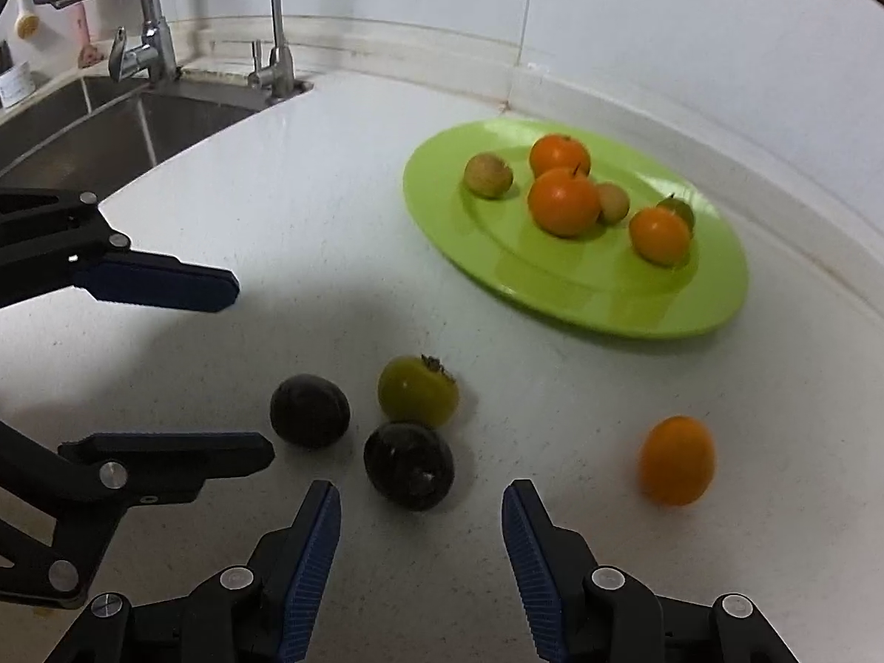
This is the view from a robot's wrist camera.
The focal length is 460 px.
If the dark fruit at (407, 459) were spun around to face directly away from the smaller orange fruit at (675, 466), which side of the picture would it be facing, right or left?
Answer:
left
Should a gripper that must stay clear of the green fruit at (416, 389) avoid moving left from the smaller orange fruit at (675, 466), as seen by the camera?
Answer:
yes
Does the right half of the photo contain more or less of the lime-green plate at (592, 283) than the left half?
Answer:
more
